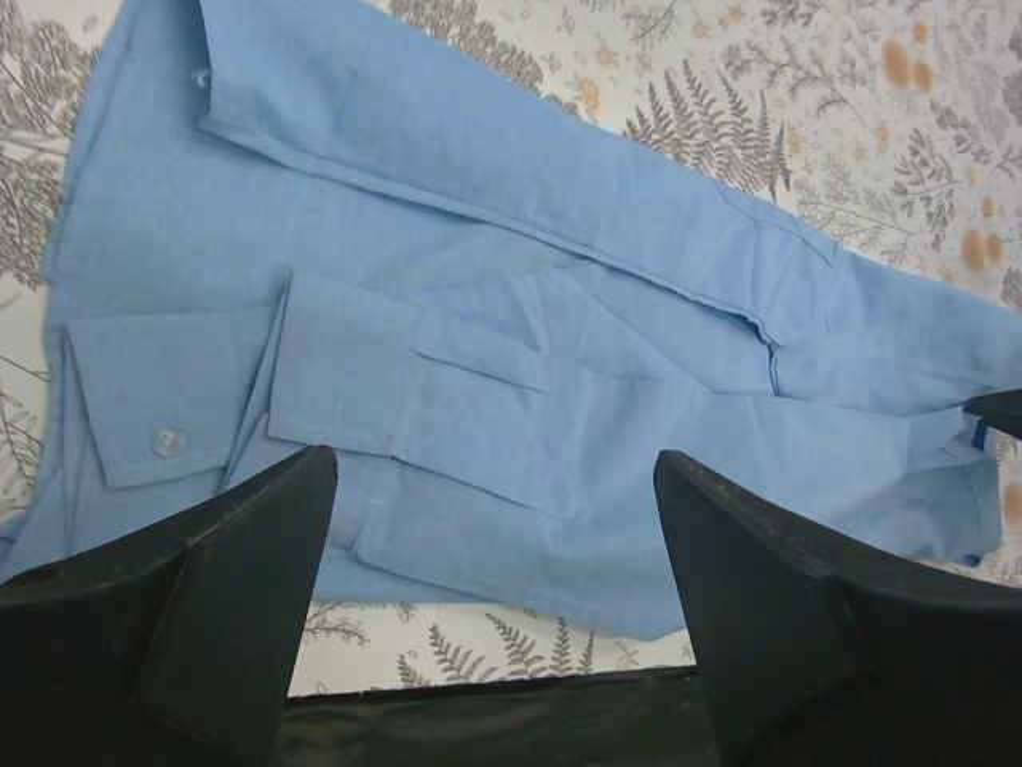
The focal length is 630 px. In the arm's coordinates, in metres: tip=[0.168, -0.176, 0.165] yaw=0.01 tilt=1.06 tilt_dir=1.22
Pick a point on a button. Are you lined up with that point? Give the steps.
Button: pixel (168, 440)
Spot straight below the gripper: (332, 452)
Error right in the picture ≈ -0.061 m
Error up in the picture ≈ 0.005 m
Picture right, in the arm's axes = (cos(yaw), sin(yaw)) = (cos(0.01), sin(0.01)) = (1.000, 0.010)
Picture up, in the arm's axes = (-sin(yaw), cos(yaw)) = (-0.010, 1.000)
Move = error right × picture right + error up × picture up = -0.061 × (1.000, 0.010) + 0.005 × (-0.010, 1.000) = (-0.061, 0.004) m
New position = tip + move = (0.168, -0.176) + (-0.061, 0.004) = (0.107, -0.172) m
Length of the move = √((-0.061)² + 0.004²) = 0.061 m
Lined up (within 0.02 m)? 0.061 ≥ 0.02, so no
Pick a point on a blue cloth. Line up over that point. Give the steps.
Blue cloth: pixel (336, 238)
Spot straight below the gripper: (332, 452)
Error right in the picture ≈ 0.001 m
Error up in the picture ≈ 0.092 m
Picture right, in the arm's axes = (cos(yaw), sin(yaw)) = (cos(0.01), sin(0.01)) = (1.000, 0.010)
Picture up, in the arm's axes = (-sin(yaw), cos(yaw)) = (-0.010, 1.000)
Move = error right × picture right + error up × picture up = 0.001 × (1.000, 0.010) + 0.092 × (-0.010, 1.000) = (0.000, 0.092) m
New position = tip + move = (0.168, -0.176) + (0.000, 0.092) = (0.168, -0.084) m
Length of the move = √(0.000² + 0.092²) = 0.092 m
Lined up to begin with (within 0.02 m)? 0.092 ≥ 0.02, so no
